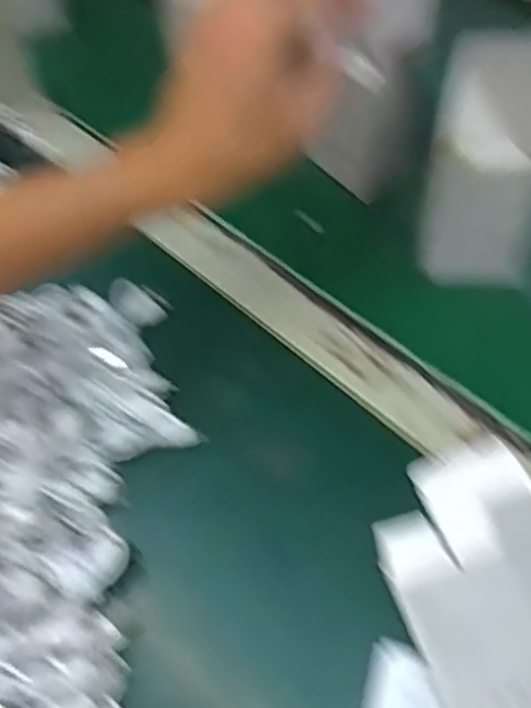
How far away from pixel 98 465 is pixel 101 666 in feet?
0.36

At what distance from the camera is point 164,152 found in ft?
1.23

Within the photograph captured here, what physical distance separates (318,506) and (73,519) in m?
0.14

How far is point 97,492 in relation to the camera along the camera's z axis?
0.42m

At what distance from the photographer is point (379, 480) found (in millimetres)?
419

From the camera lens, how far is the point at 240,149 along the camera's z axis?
1.311 feet

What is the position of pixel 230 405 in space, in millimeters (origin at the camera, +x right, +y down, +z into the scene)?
(-22, 32, 444)

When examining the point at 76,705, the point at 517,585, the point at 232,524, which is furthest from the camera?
the point at 232,524

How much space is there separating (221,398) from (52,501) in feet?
0.39

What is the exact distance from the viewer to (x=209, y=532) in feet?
1.36

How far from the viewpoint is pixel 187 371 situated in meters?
0.46

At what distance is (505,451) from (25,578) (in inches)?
10.96

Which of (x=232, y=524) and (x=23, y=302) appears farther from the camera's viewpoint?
(x=23, y=302)

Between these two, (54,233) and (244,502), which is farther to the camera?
(244,502)

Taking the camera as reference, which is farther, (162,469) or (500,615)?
(162,469)

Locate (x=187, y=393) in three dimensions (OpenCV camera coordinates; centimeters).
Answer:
(-4.9, 2.5, 44.8)

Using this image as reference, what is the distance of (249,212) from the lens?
60.3 cm

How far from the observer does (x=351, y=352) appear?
1.531 ft

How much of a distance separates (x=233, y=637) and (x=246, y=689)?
2.7 cm

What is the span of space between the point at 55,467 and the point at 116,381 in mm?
64

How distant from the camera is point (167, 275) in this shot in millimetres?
518

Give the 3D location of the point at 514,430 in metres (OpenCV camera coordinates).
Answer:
(0.153, 0.047, 0.446)

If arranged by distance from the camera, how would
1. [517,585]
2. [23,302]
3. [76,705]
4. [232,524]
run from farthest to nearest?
1. [23,302]
2. [232,524]
3. [517,585]
4. [76,705]
